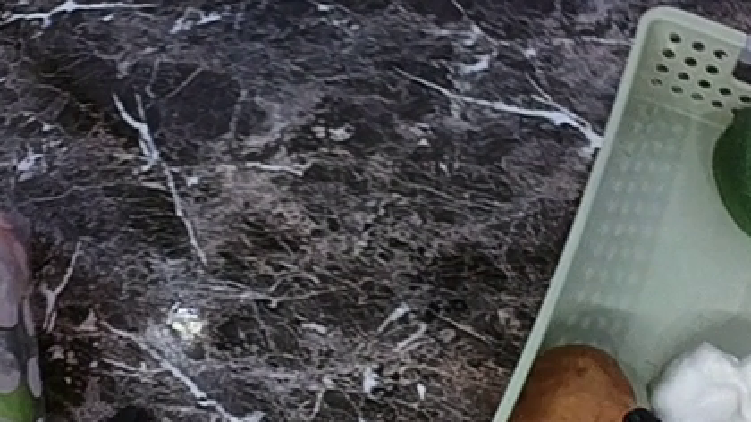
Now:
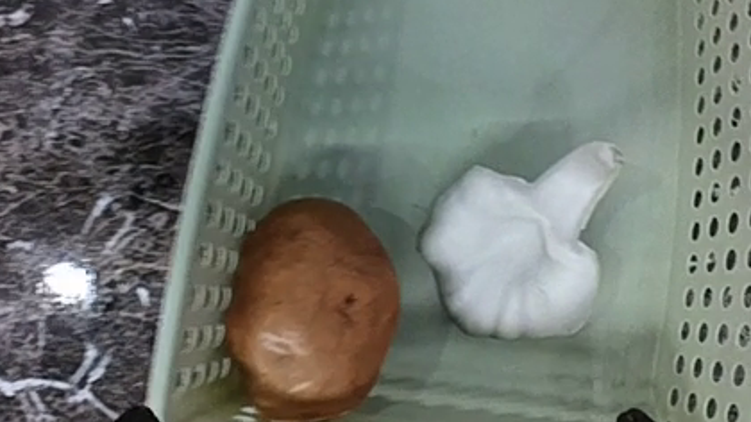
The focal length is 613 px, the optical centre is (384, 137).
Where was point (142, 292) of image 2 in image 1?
[420, 388]
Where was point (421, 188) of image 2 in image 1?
[654, 350]
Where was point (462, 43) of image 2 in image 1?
[702, 244]
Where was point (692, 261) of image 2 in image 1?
out of view
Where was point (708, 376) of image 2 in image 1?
out of view
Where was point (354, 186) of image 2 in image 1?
[607, 340]
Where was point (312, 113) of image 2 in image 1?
[585, 277]
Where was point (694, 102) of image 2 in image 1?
out of view
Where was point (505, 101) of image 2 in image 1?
[724, 293]
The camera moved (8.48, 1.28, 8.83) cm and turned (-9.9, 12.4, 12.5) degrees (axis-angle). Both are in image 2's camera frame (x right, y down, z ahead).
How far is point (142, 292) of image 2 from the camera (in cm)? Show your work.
In image 1: (420, 388)
Lens distortion: too large to triangulate
Depth by eye ≈ 26.5 cm
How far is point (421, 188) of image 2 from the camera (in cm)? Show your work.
In image 1: (654, 350)
Lens distortion: too large to triangulate
Depth by eye ≈ 27.4 cm
